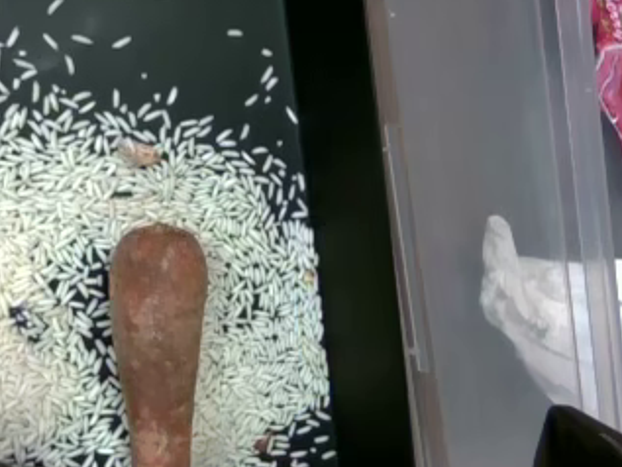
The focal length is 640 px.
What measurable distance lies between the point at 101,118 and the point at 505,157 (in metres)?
0.174

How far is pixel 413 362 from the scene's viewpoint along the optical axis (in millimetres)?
276

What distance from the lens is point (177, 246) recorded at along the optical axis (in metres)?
0.215

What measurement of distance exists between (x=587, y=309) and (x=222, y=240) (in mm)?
171

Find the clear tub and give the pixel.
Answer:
[466, 95]

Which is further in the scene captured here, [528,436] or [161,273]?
[528,436]

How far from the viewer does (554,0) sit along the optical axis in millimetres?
286

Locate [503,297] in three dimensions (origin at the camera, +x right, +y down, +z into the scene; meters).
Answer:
(0.081, 0.027, 0.284)

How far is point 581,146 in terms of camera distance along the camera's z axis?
305 mm

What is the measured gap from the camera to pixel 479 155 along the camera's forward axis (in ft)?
0.931

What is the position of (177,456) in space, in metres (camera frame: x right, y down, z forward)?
(-0.046, 0.077, 0.217)

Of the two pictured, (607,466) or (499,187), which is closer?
(607,466)

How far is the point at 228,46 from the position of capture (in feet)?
0.766

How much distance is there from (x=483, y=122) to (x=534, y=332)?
0.310 feet

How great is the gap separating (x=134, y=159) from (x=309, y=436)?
0.422 feet

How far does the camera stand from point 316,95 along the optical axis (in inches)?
9.52

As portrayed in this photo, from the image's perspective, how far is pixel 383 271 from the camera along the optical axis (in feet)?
0.765

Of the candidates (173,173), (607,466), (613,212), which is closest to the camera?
(607,466)
